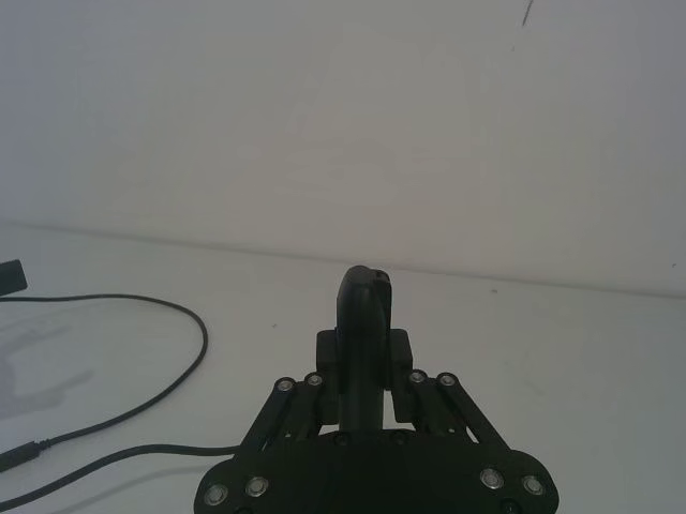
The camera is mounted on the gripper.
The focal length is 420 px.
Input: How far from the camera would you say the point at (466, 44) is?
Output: 0.477 meters
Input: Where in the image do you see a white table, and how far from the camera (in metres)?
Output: (557, 353), 0.406 meters
